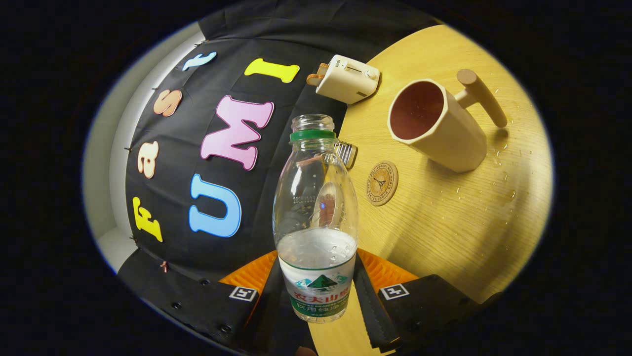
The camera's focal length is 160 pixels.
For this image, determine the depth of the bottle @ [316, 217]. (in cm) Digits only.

9.2

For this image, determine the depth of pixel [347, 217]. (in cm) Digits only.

9.8

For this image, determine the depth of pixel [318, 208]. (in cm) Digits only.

9.2

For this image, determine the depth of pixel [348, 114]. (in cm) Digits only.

63.9

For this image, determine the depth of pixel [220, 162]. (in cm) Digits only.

59.6

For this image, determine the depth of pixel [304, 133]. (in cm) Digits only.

9.5

